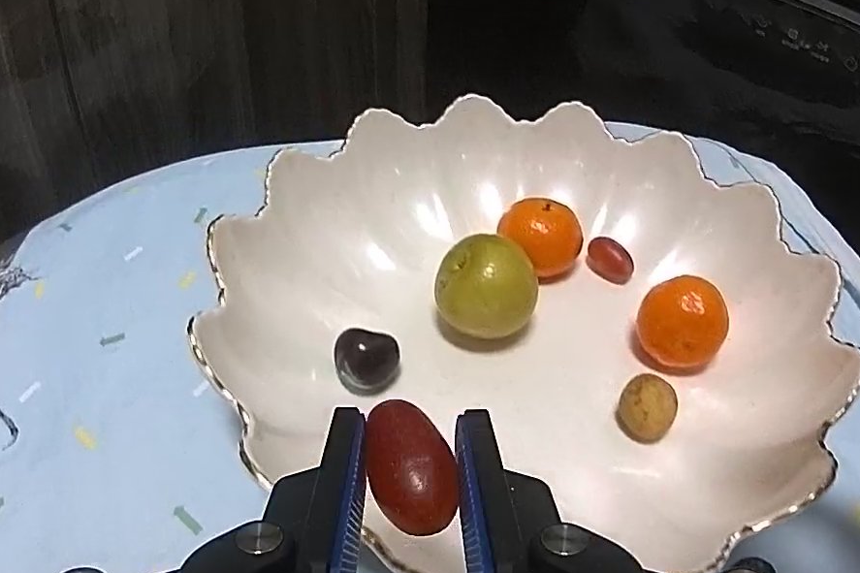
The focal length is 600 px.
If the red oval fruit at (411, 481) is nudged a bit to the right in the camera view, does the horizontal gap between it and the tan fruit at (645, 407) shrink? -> yes
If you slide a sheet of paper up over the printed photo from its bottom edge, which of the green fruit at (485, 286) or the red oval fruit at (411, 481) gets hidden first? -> the red oval fruit
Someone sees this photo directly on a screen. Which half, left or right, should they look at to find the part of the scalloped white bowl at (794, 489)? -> right
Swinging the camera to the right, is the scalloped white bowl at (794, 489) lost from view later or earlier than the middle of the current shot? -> later
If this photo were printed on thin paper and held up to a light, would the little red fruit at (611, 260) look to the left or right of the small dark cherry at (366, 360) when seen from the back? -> left
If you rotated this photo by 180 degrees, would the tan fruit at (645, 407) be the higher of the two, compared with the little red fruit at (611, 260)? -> yes
